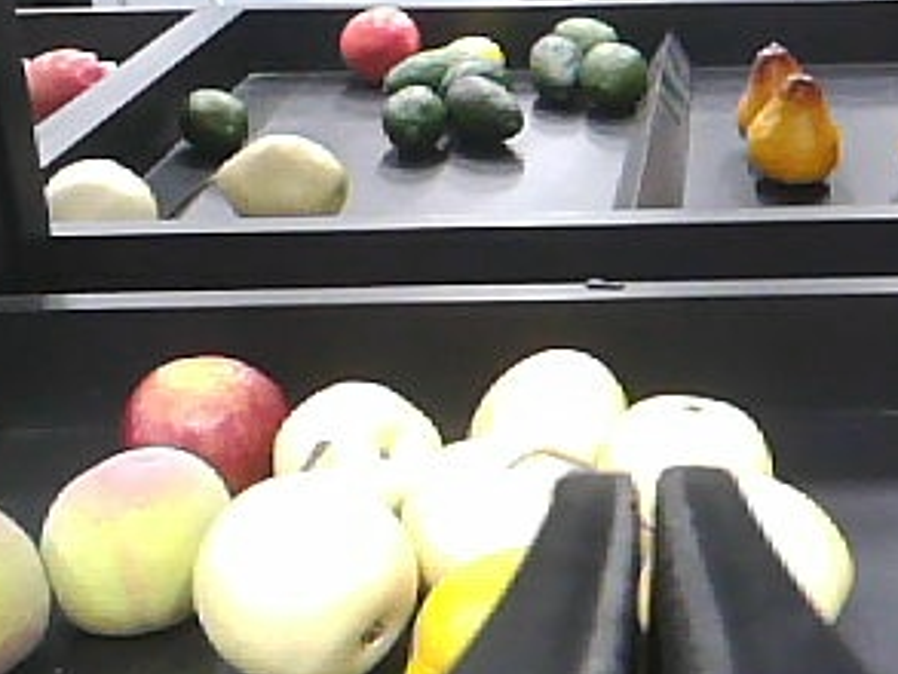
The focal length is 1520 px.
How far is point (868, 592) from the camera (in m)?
0.665
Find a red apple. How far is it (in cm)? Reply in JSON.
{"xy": [378, 35], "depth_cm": 152.5}
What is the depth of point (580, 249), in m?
0.925
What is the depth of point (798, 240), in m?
0.925
